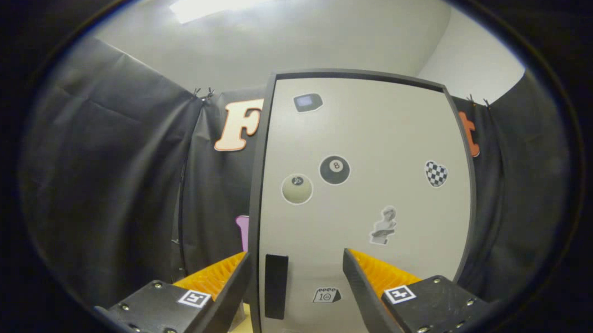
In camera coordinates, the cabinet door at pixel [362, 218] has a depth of 22.2 cm.
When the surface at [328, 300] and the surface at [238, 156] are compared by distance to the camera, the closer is the surface at [328, 300].
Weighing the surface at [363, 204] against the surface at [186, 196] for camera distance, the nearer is the surface at [363, 204].
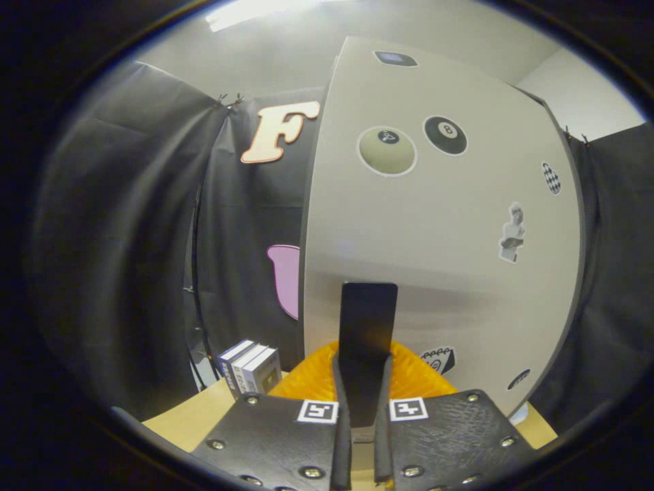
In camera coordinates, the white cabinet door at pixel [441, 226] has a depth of 14.0 cm.
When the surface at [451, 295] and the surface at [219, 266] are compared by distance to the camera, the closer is the surface at [451, 295].
